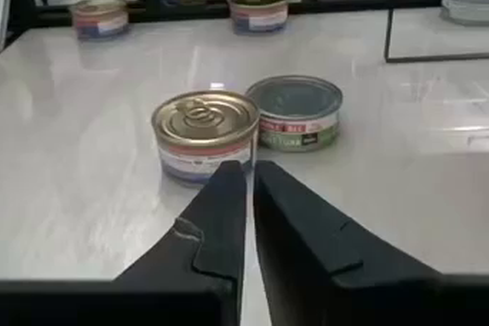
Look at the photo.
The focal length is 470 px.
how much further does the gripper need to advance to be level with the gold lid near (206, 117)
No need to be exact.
10 in.
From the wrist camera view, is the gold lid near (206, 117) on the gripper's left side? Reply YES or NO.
YES.
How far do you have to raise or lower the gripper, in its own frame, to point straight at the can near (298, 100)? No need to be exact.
3 in down.
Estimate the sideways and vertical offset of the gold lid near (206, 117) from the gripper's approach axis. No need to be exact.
1 in left, 3 in down.
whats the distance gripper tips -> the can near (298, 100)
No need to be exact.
12 in.
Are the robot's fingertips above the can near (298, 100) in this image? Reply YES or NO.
NO.
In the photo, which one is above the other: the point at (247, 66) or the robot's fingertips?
The point at (247, 66).
